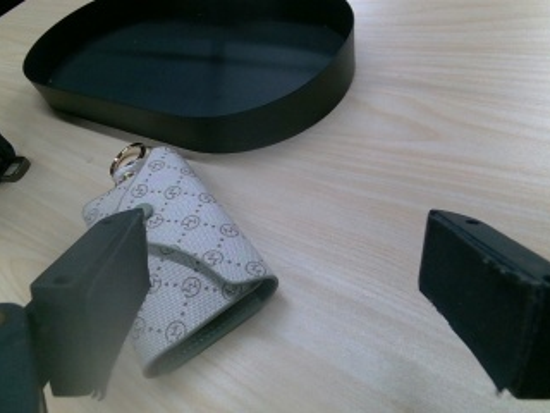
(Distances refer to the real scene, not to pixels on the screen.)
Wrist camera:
* **distance between pixel (392, 262) and pixel (179, 302):** 3.6 inches.
* **pixel (413, 66) camera distance:** 9.6 inches.
* **pixel (258, 64) z distance from camera:** 10.9 inches.
